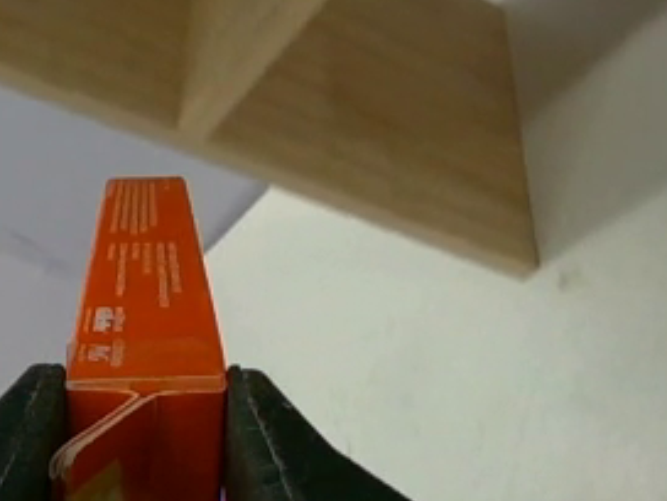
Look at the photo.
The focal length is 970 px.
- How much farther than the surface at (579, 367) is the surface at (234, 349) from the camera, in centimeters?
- by 32.6 centimetres
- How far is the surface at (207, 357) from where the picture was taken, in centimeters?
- The depth is 13.8 centimetres.
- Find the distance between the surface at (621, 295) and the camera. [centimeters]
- 48.1 centimetres or so.
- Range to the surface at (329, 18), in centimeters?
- Around 53.2 centimetres.
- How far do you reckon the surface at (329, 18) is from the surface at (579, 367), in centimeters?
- About 22.0 centimetres, straight-line.
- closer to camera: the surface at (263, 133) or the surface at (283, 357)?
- Going with the surface at (263, 133).
